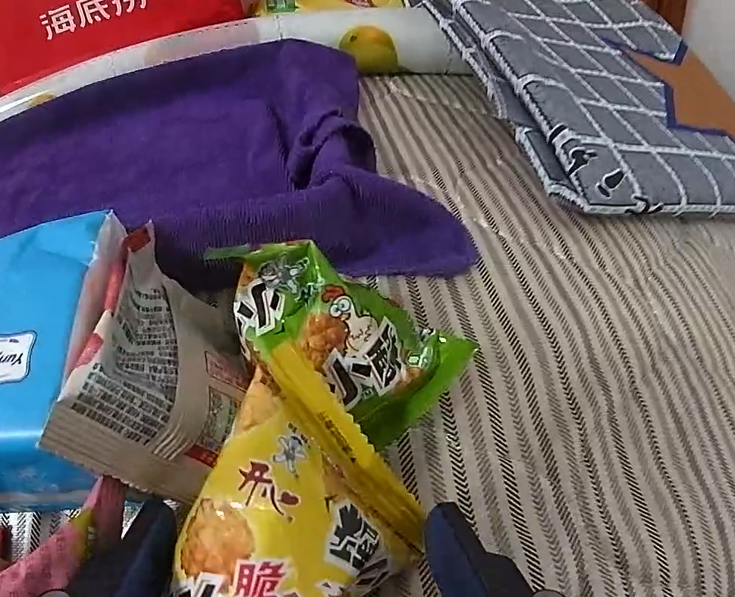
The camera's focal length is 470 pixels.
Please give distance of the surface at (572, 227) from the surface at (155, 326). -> Approx. 0.195 meters.
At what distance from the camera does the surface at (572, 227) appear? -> Approx. 0.219 meters.
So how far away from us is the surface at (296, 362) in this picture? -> Approx. 0.097 meters.
